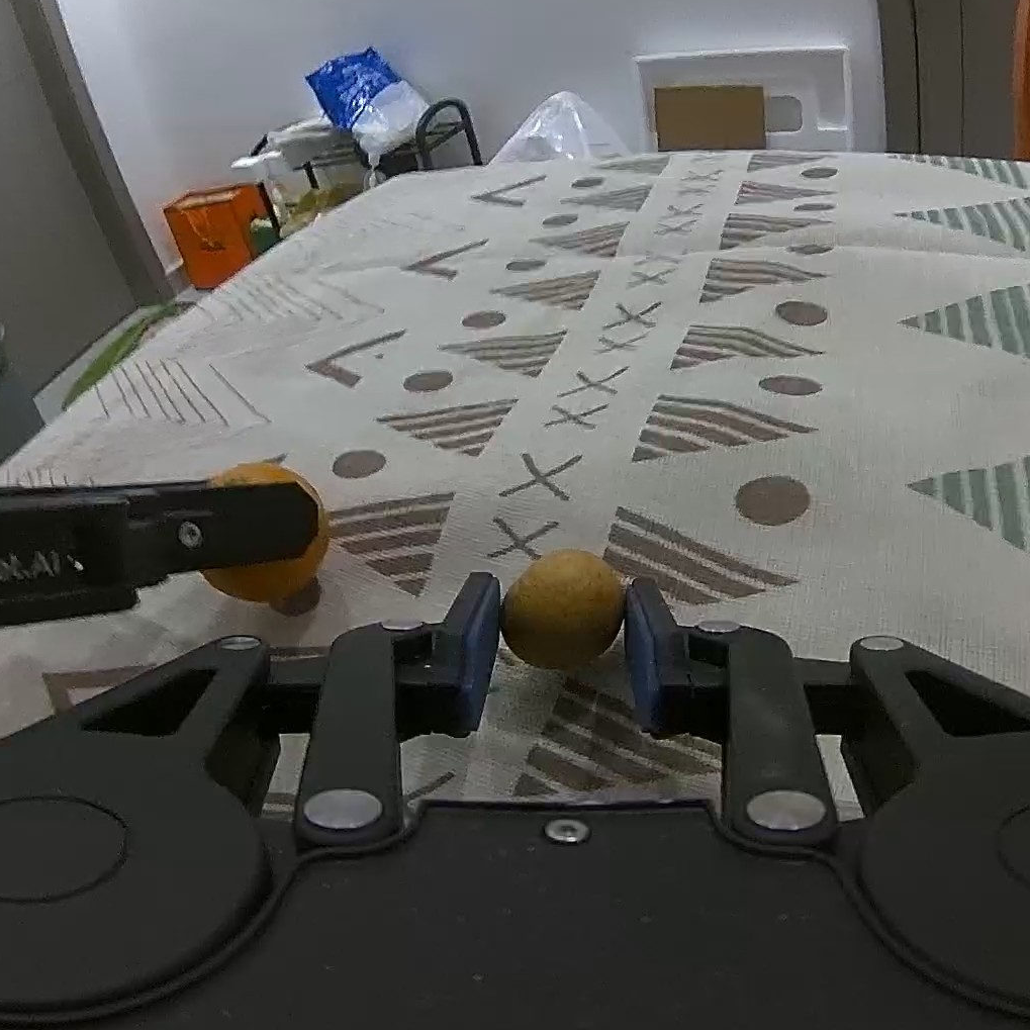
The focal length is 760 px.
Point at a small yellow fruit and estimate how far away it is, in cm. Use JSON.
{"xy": [564, 603], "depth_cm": 13.3}
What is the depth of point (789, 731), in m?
0.07
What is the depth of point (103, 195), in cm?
224.4
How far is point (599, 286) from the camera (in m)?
0.31
